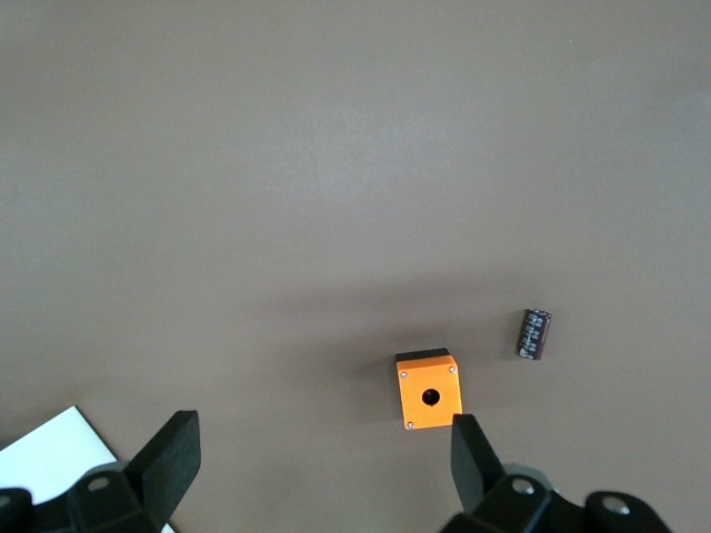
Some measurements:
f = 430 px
Looking at the picture, what's the actual width of the small black component?
Options: 0.032 metres | 0.021 metres
0.032 metres
Longest visible extent of the small black component?
Options: 0.065 metres | 0.016 metres | 0.032 metres
0.065 metres
How far back from the lens is the small black component?
Options: 1.460 metres | 2.382 metres | 0.548 metres | 0.895 metres
0.548 metres
